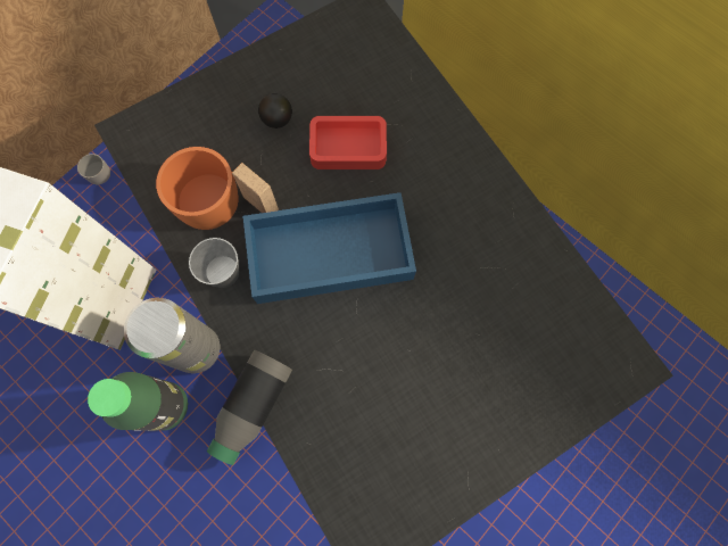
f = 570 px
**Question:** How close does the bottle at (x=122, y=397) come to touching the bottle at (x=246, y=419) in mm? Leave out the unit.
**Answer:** 38

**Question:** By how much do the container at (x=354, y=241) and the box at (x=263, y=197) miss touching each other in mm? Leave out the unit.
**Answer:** 6

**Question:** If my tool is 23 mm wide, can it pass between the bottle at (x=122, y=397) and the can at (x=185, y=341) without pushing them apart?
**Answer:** No.

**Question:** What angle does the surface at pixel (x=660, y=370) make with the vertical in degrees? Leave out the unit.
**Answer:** 90

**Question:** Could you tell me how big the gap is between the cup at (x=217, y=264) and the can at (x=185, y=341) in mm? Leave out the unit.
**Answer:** 38

